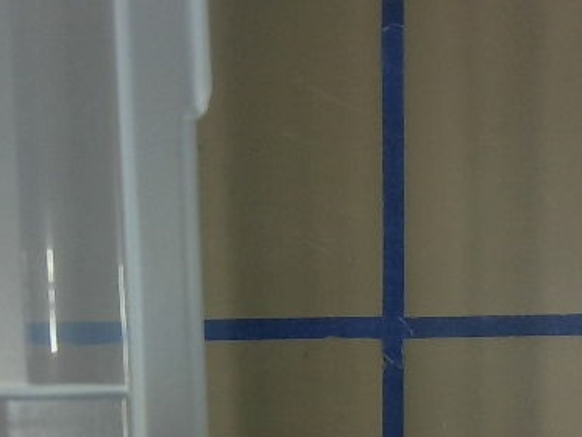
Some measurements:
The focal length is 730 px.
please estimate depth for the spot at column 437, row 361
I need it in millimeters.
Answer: 332 millimetres
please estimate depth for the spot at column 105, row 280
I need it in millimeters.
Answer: 328 millimetres
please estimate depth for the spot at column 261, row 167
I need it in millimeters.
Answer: 328 millimetres
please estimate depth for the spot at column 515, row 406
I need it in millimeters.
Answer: 334 millimetres
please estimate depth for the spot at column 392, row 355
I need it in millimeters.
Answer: 332 millimetres
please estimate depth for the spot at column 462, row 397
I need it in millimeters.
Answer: 333 millimetres
